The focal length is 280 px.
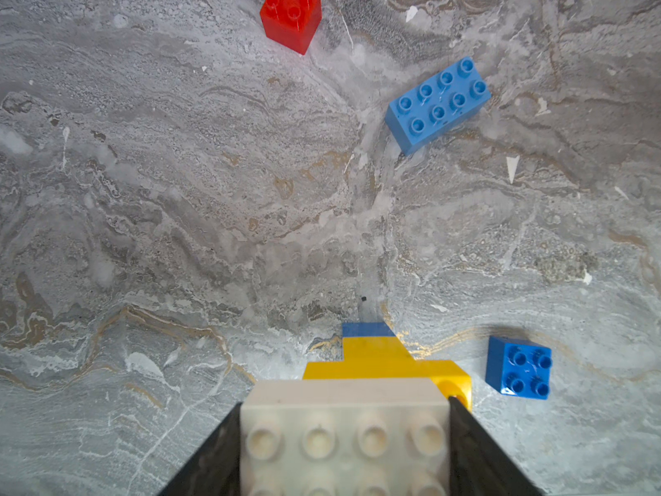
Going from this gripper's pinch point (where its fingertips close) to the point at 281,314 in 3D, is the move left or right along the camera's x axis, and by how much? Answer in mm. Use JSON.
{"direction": "left", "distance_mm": 40}

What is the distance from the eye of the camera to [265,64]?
20.9 cm

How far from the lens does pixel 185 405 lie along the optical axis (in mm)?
197

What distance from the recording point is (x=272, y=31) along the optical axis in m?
0.203

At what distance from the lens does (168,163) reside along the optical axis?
208 millimetres

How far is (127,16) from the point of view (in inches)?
8.50

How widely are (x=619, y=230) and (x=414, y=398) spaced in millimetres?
228

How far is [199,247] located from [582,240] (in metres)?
0.277

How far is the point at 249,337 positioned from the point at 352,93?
0.593 ft

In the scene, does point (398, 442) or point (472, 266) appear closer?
point (398, 442)

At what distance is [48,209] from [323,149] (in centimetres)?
19.9

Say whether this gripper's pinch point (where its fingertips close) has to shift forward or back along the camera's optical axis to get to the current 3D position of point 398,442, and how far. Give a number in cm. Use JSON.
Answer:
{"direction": "back", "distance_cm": 2.3}

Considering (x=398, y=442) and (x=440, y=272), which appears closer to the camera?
(x=398, y=442)

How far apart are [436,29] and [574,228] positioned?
0.171 metres

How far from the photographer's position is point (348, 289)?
19.7 centimetres

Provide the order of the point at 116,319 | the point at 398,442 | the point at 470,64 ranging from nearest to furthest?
the point at 398,442 → the point at 470,64 → the point at 116,319

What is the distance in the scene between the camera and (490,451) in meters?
0.066

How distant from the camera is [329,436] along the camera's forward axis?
72 millimetres

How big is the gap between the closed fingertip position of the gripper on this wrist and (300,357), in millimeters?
107

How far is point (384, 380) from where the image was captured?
3.35 inches

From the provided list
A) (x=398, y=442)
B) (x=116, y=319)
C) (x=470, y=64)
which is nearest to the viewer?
(x=398, y=442)

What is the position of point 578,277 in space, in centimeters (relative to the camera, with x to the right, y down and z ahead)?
(18.1, 2.0, 19.1)

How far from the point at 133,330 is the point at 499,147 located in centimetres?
29.0

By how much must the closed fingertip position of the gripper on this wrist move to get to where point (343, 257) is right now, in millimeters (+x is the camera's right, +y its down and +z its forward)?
(4, -46, 105)

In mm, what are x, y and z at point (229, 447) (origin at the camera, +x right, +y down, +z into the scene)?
(-27, 50, 75)

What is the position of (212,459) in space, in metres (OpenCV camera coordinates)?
(-0.029, 0.049, 0.069)

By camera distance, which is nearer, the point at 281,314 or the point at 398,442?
the point at 398,442
